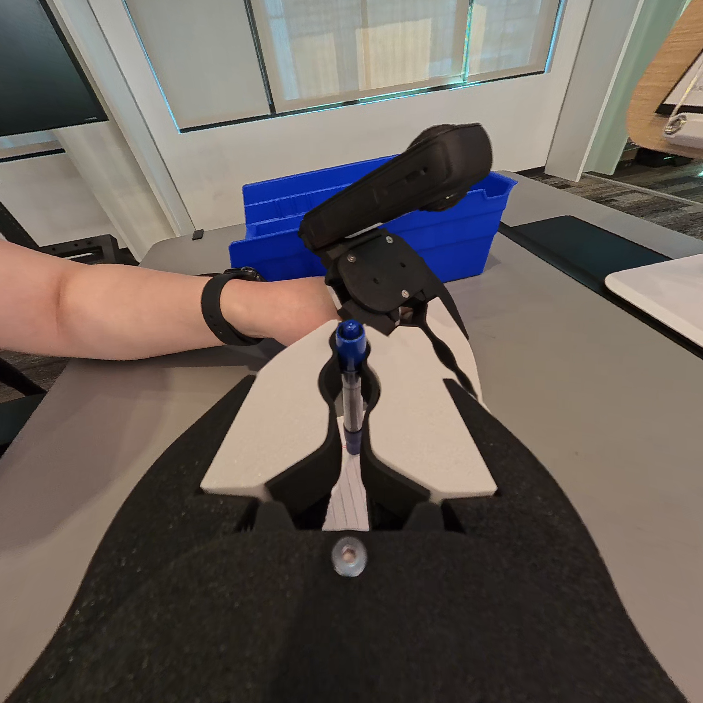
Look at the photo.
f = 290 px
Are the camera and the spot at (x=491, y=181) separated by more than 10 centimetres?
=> Yep.
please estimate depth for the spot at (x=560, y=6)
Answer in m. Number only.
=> 2.187
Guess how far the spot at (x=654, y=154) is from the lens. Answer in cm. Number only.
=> 264.7
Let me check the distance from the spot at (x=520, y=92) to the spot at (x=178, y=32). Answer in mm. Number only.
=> 2587
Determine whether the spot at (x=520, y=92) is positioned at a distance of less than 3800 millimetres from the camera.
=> Yep.
